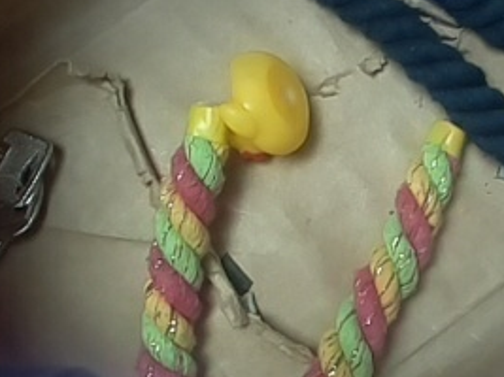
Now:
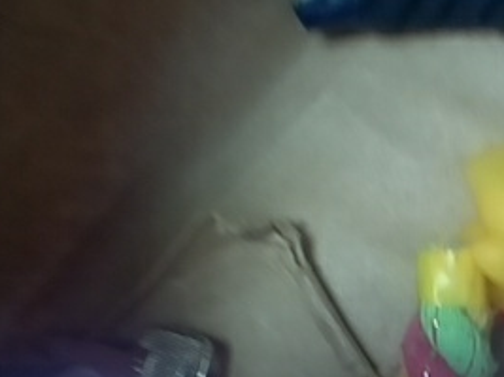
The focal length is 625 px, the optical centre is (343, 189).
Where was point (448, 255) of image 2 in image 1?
[207, 110]
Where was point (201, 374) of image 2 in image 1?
[42, 163]
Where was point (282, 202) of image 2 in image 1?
[116, 62]
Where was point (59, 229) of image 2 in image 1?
out of view
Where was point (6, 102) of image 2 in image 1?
out of view
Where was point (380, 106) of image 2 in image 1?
[194, 11]
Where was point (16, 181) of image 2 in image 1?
out of view
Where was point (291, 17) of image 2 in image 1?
out of view
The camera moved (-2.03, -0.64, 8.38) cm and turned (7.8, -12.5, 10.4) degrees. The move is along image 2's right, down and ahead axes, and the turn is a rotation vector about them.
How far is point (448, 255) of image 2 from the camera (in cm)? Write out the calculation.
In image 1: (207, 110)
Lens distortion: small
Corrected for the turn = (207, 110) rotated by (-7.8, 12.5, -10.4) degrees = (341, 209)
Parallax in x = 341 - 448 = -107 px
Pixels from centre = 341 - 343 = -2 px
Depth = (focal length · move right - pixels from centre · move ahead) / parallax = (625 · (-2.03) - (-2) · 8.38) / (-107) = (-1268.75 - (-16.76)) / (-107) = -1251.99 / (-107) = 11.7 cm
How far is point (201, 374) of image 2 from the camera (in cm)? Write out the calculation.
In image 1: (42, 163)
Lens distortion: small
Corrected for the turn = (42, 163) rotated by (-7.8, 12.5, -10.4) degrees = (202, 286)
Parallax in y = 286 - 374 = -88 px
Pixels from centre = 286 - 189 = 97 px
Depth = (focal length · move down - pixels from centre · move ahead) / parallax = (625 · (-0.64) - 97 · 8.38) / (-88) = (-400 - 812.86) / (-88) = -1212.86 / (-88) = 13.8 cm
